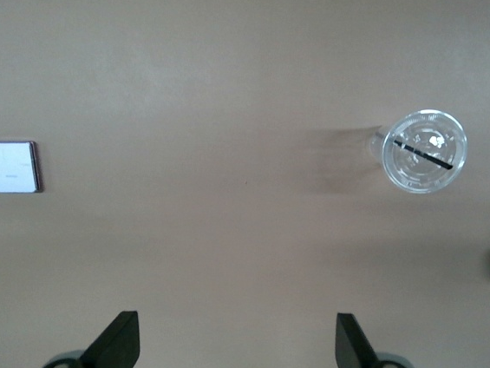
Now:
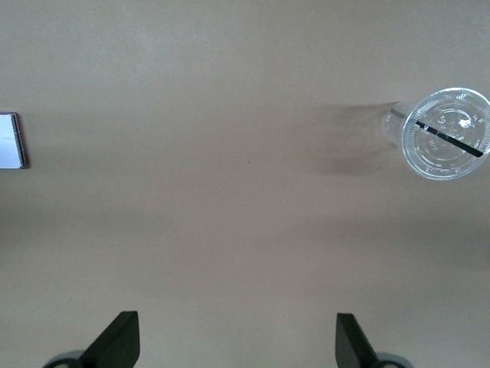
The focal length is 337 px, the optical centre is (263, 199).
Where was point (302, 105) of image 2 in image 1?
[294, 130]
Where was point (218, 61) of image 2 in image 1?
[218, 92]
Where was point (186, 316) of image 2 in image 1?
[188, 334]
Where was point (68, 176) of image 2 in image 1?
[78, 199]
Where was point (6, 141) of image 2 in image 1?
[23, 167]
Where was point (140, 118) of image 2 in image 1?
[146, 144]
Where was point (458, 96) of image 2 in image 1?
[430, 117]
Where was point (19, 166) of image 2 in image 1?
[34, 190]
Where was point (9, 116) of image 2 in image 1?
[27, 144]
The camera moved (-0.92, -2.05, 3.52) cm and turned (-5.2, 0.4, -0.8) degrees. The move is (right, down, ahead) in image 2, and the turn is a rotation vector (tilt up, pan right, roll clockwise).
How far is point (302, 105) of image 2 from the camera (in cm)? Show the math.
In image 1: (294, 130)
Lens distortion: small
Corrected for the turn = (294, 130) rotated by (5.2, -0.4, 0.8) degrees = (294, 98)
Disparity in x = 294 - 302 = -8 px, too small to triangulate
Depth ≈ 48.9 cm
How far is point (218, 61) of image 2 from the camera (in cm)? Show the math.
In image 1: (218, 92)
Lens distortion: small
Corrected for the turn = (218, 92) rotated by (5.2, -0.4, 0.8) degrees = (216, 56)
Disparity in y = 56 - 61 = -5 px, too small to triangulate
Depth ≈ 47.6 cm
